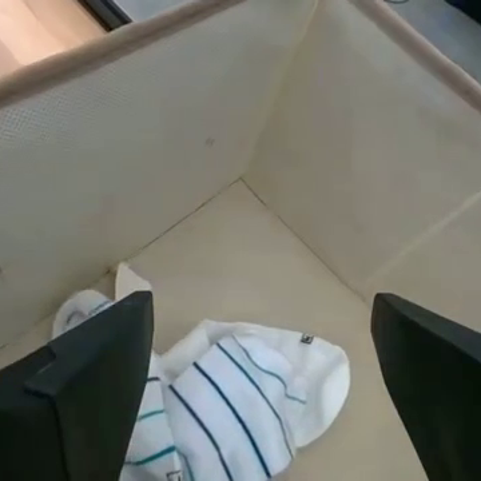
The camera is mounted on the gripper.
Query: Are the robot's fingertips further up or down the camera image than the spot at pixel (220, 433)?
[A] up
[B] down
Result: A
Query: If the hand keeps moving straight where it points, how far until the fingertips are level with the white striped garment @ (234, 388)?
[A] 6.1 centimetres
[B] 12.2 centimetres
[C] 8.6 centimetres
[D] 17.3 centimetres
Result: B
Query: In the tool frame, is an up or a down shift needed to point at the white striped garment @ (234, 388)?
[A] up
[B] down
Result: B
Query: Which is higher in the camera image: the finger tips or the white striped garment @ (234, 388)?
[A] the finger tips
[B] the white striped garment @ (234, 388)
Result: A
